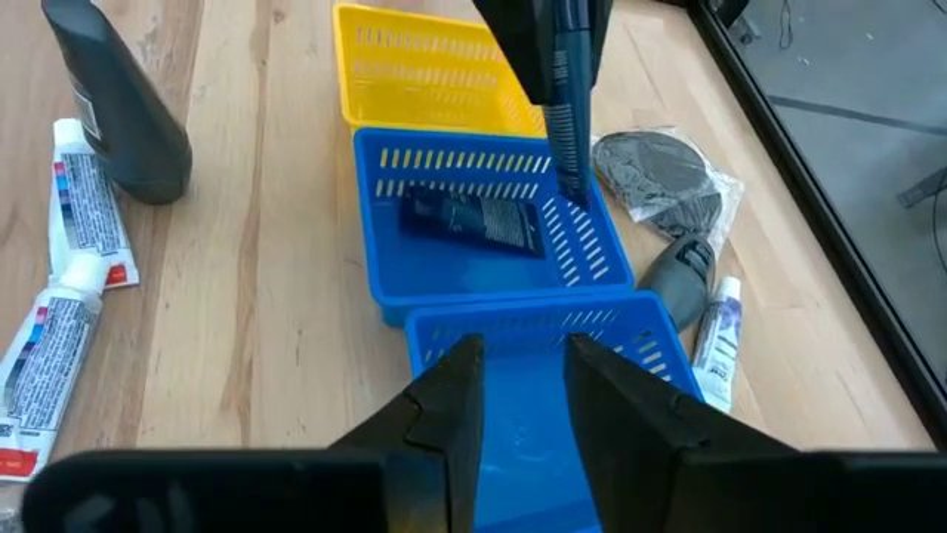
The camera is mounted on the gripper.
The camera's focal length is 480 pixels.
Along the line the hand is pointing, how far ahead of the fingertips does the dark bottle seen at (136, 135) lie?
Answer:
138 mm
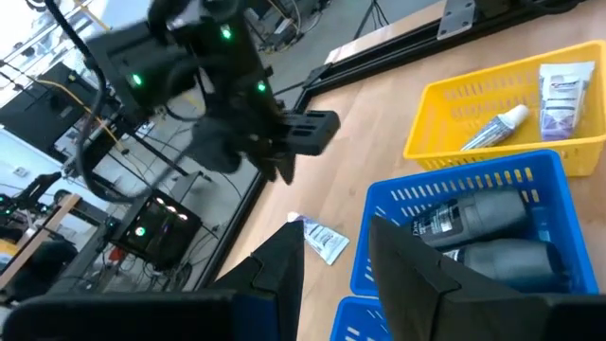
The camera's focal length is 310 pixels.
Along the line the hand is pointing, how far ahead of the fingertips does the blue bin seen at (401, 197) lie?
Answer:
177 mm
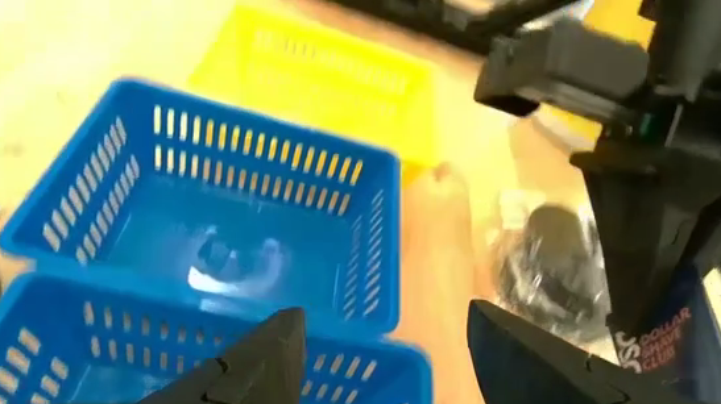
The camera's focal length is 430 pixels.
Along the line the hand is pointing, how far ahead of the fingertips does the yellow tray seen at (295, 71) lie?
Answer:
250 mm
